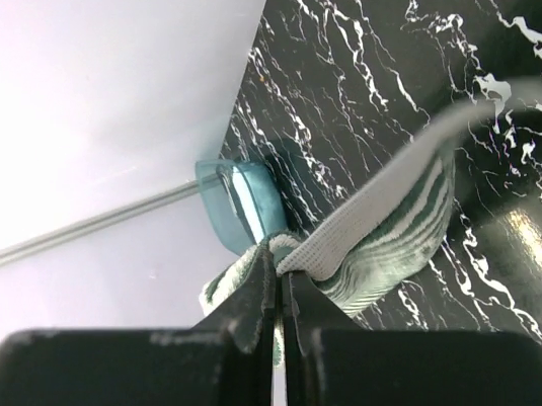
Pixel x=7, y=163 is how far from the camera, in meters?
About 0.690 meters
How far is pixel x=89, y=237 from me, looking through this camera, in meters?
About 1.068 meters
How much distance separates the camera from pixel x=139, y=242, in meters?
About 1.101 meters
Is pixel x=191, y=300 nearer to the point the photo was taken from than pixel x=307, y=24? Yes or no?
No
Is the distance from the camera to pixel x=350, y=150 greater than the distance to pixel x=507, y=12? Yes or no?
Yes
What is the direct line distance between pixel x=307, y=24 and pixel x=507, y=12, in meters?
About 0.297 meters
